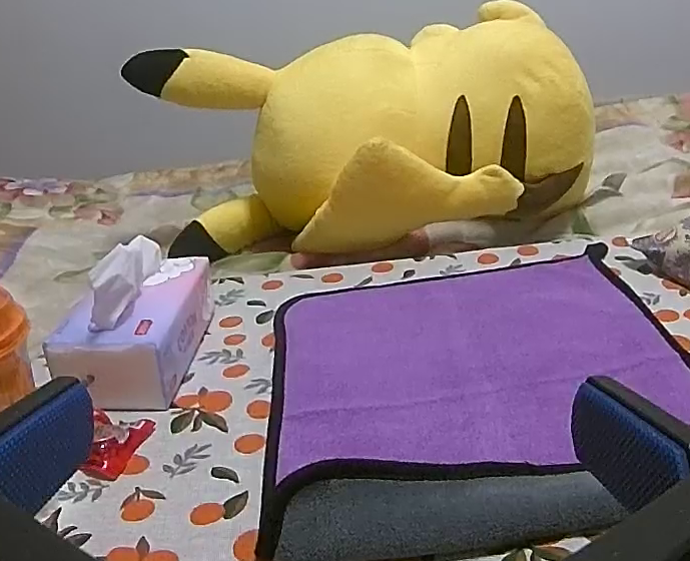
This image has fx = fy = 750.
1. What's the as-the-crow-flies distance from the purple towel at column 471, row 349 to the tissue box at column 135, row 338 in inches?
About 9.7 inches, straight-line.
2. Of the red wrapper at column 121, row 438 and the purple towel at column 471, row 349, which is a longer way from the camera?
That's the purple towel.
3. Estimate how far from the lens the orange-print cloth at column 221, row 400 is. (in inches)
Maybe 20.9 inches.
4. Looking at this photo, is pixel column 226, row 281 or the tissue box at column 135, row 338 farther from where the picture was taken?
Pixel column 226, row 281 is the more distant one.
